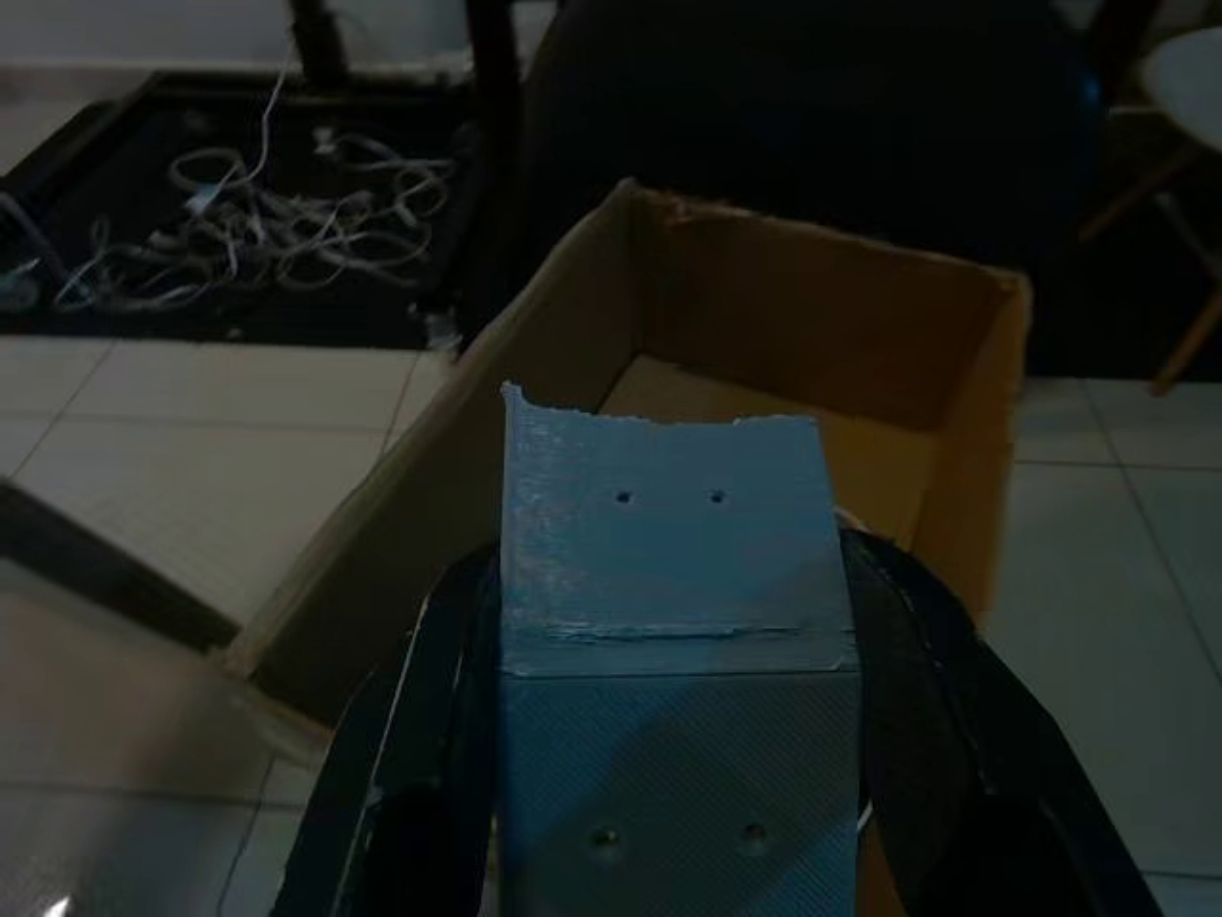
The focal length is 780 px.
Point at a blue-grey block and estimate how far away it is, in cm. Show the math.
Position in the image: (680, 688)
Edge pixels: (503, 652), (854, 652)
Size in pixels = 854 - 503 = 351 px
Actual size ≈ 3.9 cm
Depth = focal length · actual size / size in pixels = 780 · 3.9 / 351 = 8.7 cm
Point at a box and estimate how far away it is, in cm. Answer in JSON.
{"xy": [673, 310], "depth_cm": 69.0}
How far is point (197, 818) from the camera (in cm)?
88.3
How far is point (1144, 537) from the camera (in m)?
1.102
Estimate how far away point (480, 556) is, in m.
0.096
